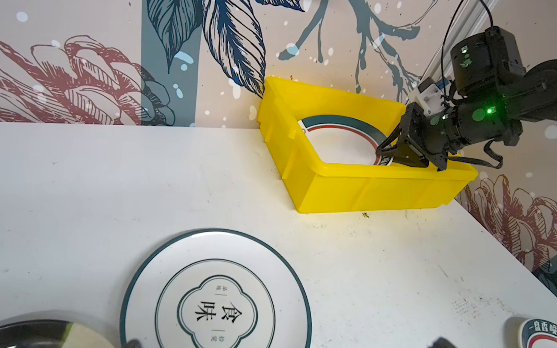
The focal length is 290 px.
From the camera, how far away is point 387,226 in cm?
48.8

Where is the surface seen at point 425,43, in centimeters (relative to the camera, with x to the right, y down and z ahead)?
(33.8, -27.8, 67.0)

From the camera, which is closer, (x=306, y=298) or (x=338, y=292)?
(x=306, y=298)

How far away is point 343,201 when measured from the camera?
0.451 m

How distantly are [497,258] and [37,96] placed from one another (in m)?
0.784

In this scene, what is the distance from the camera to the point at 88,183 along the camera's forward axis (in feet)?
1.180

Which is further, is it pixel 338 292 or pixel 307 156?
pixel 307 156

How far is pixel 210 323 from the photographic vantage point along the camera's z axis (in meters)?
0.277

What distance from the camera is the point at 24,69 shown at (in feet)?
1.261

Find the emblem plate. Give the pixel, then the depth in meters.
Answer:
(216, 323), 0.279 meters

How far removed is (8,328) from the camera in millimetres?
218

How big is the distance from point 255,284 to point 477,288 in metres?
0.366

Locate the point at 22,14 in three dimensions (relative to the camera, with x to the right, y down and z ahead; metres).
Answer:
(-0.302, -0.174, 0.355)

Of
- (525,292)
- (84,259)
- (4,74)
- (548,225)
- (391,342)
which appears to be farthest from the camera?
(548,225)

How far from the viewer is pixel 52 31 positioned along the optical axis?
0.376m

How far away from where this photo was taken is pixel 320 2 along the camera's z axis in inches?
20.19

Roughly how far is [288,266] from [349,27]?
0.448 m

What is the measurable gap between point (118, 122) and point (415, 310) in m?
0.512
